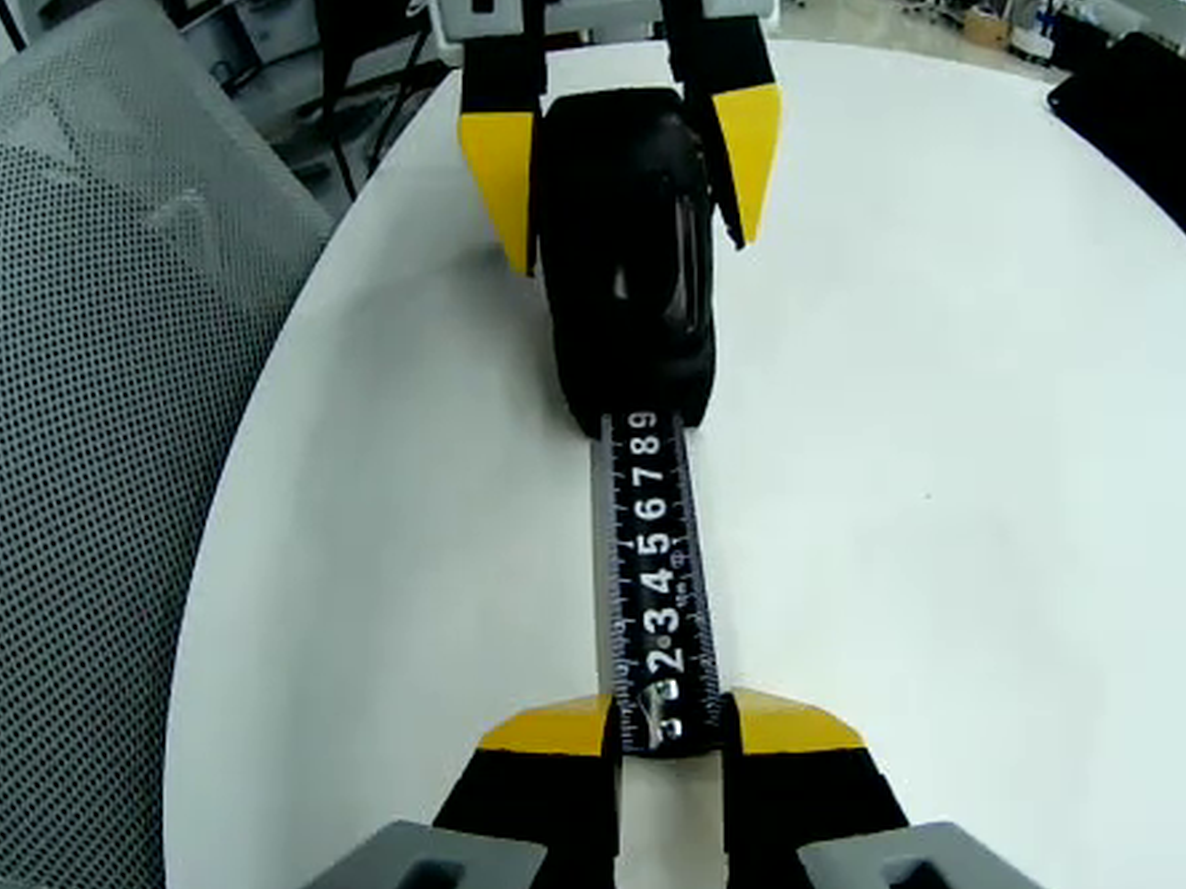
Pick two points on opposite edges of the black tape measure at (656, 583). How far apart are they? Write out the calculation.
True size ≈ 2.3 cm
Edges: (610, 589), (703, 579)
Size in the image = √((703 − 610)² + (589 − 579)²) = 94 px
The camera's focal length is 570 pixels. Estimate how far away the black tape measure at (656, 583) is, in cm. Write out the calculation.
Distance = focal length × true size ÷ size in the image = 570 × 2.3 ÷ 94 = 13.9 cm
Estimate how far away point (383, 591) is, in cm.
14.2
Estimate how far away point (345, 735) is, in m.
0.12
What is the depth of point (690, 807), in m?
0.11
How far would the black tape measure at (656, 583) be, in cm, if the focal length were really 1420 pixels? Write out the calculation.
Distance = focal length × true size ÷ size in the image = 1420 × 2.3 ÷ 94 = 34.7 cm
